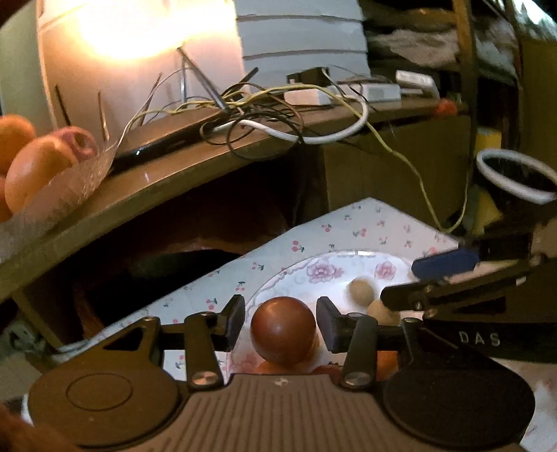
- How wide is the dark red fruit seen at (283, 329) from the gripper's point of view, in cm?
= 3.9
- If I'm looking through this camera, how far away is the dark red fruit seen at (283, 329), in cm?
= 13.4
